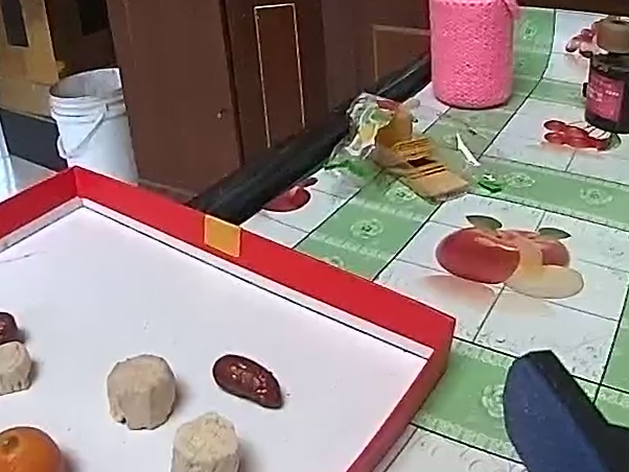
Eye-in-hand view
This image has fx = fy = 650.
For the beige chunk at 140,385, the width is 2.7 centimeters.
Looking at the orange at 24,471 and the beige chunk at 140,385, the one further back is the beige chunk.
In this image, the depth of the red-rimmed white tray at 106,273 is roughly 35.0 centimeters.
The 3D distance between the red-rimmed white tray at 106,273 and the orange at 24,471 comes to 15.3 centimeters.
